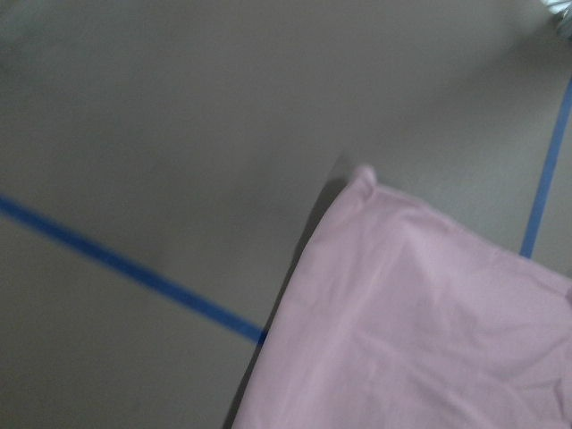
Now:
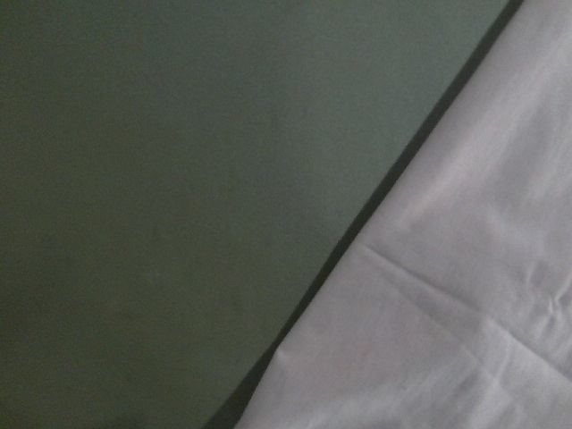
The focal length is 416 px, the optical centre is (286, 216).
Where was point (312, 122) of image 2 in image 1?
out of view
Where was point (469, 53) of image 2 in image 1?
out of view
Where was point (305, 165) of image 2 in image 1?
out of view
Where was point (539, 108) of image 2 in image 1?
out of view
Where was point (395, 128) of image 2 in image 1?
out of view
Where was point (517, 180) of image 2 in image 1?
out of view
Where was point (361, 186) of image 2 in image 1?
out of view
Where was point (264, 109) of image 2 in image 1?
out of view
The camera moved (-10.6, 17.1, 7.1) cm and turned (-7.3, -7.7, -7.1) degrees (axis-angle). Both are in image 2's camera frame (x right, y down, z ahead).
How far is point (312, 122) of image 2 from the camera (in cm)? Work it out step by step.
Same point in image 1: out of view, so can't triangulate
Estimated depth ~ 17.4 cm
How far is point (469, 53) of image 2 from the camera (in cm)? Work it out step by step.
Same point in image 1: out of view, so can't triangulate
Estimated depth ~ 18.0 cm
